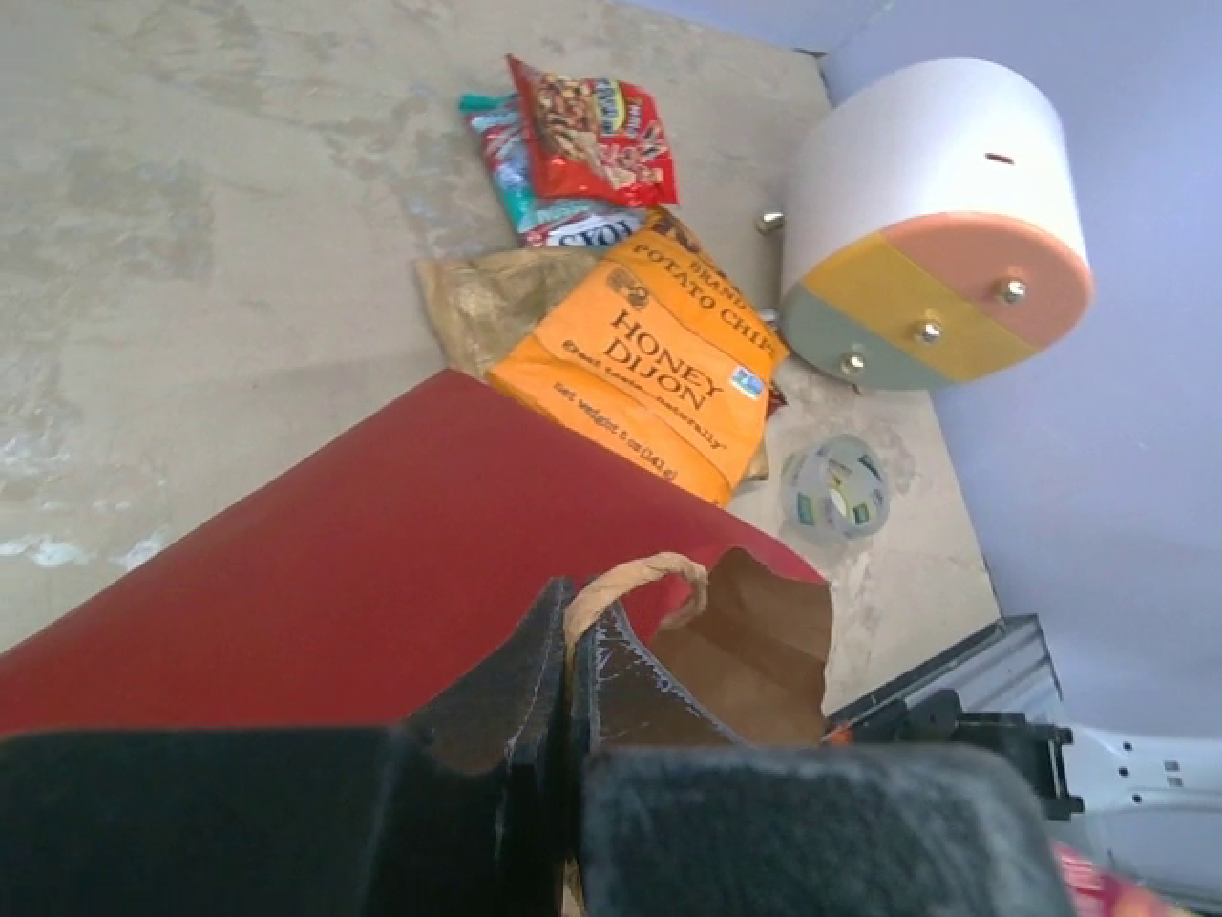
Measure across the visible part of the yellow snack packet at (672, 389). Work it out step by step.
Actual size ~ 16.3 cm
Edge pixels: (575, 291), (747, 464)
Size in the image = sqrt((747 - 575)**2 + (464 - 291)**2) = 244 px
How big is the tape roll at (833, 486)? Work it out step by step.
Actual size ~ 8.3 cm
Edge pixels: (819, 448), (849, 537)
Size in the image = sqrt((849 - 819)**2 + (537 - 448)**2) = 94 px
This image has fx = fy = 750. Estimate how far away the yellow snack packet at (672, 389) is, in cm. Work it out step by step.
Depth = focal length * actual size / size in the image = 750 * 16.3 / 244 = 50.1 cm
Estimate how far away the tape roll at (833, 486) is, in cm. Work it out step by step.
Depth = focal length * actual size / size in the image = 750 * 8.3 / 94 = 66.2 cm
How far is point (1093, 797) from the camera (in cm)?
52.6
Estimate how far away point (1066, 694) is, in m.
0.825
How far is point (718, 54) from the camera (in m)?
0.795
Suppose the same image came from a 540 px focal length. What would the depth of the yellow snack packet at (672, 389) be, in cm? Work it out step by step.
Depth = focal length * actual size / size in the image = 540 * 16.3 / 244 = 36.1 cm
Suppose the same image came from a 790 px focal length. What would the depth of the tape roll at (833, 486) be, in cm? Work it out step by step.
Depth = focal length * actual size / size in the image = 790 * 8.3 / 94 = 69.8 cm
